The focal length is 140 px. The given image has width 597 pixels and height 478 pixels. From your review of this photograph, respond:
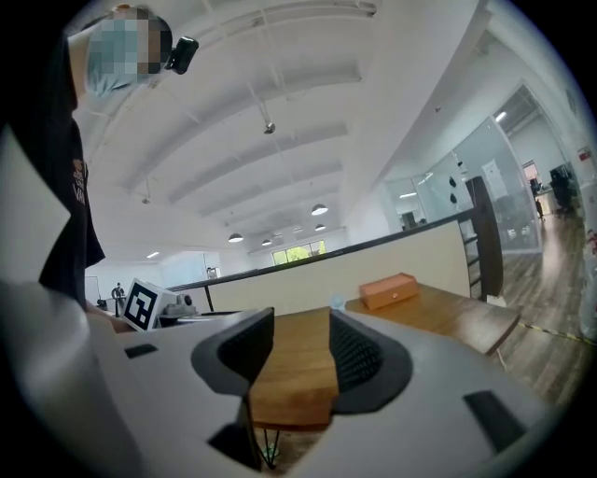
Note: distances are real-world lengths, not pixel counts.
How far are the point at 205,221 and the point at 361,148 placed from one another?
5.518 m

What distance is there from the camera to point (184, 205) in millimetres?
3777

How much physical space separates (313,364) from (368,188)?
3.599 m

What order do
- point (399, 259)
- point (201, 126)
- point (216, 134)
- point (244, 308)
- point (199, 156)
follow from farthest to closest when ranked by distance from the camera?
point (199, 156) → point (216, 134) → point (201, 126) → point (244, 308) → point (399, 259)

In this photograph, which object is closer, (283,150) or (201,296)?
(201,296)

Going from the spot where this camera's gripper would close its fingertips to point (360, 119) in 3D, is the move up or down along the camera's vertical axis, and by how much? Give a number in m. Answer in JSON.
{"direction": "up", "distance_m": 2.451}

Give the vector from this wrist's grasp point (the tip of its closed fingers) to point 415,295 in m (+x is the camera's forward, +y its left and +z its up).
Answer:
(0.389, -0.510, -0.192)

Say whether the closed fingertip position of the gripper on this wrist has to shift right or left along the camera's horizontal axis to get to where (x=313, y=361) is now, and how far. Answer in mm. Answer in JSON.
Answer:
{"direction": "right", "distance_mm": 44}

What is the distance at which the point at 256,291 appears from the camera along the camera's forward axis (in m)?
0.794

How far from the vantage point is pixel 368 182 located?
9.761 ft

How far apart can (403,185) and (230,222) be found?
610.0 centimetres

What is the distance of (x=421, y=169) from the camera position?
3.015m

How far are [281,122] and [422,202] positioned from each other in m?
4.052

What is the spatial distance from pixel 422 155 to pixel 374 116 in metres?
2.302

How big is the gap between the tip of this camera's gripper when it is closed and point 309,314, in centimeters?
66.9

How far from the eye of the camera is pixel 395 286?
527 mm

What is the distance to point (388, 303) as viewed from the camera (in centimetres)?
52.3

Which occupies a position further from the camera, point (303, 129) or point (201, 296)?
point (303, 129)

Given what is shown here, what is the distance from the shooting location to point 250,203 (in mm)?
4731

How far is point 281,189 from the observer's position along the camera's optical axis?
14.865 ft

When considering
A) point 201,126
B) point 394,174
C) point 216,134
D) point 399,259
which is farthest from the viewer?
point 394,174

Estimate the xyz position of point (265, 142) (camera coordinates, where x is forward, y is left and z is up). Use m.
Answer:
(2.881, 0.833, 2.289)

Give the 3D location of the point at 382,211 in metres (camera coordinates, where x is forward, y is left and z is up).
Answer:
(3.164, -2.025, 0.698)

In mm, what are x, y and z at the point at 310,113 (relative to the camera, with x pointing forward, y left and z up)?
(2321, -190, 2591)

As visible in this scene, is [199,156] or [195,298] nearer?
[195,298]

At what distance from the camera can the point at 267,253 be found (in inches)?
221.53

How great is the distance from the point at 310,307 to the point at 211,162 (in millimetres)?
3848
